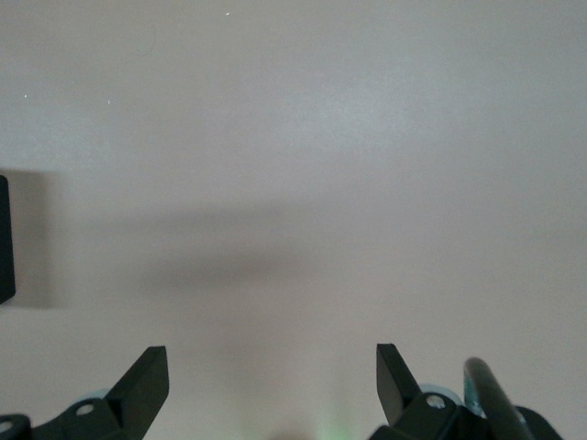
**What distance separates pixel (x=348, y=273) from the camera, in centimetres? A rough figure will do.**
About 64 centimetres

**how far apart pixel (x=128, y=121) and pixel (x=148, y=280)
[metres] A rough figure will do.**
About 0.28 metres

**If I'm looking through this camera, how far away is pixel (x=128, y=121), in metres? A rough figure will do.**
About 0.59 metres

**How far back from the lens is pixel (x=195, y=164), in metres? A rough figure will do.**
About 0.60 metres

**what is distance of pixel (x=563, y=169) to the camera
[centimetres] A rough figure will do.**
About 59 centimetres

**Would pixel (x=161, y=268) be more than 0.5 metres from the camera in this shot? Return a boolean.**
True

